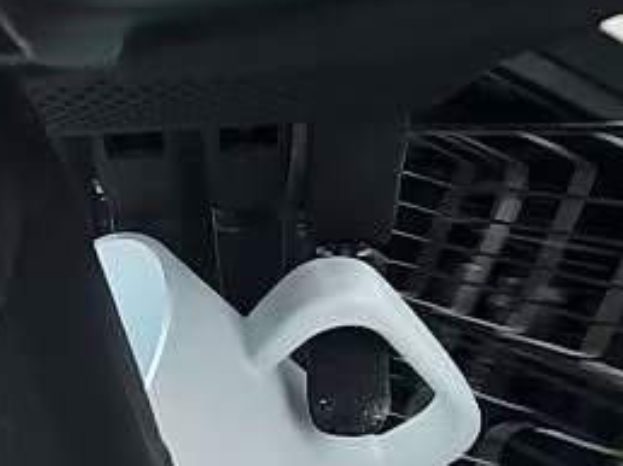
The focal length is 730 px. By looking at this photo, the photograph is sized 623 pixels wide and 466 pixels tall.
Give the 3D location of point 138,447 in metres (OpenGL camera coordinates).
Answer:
(-0.016, -0.021, -0.067)

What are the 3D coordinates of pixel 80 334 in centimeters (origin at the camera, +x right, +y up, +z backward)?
(-2.0, -0.9, -6.1)

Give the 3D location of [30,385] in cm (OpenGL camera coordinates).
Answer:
(-2.3, -1.2, -5.6)

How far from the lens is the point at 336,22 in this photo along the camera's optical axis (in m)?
0.056

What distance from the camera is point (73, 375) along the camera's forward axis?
6.0 cm

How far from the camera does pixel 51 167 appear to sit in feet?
0.207

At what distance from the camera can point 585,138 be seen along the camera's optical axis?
0.388m

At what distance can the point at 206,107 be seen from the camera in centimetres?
8.0

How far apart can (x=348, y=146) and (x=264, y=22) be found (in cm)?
7.2

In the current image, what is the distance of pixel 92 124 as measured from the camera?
8.2cm

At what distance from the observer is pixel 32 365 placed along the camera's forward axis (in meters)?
0.057

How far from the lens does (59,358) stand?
0.059 m

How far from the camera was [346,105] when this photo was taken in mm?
81
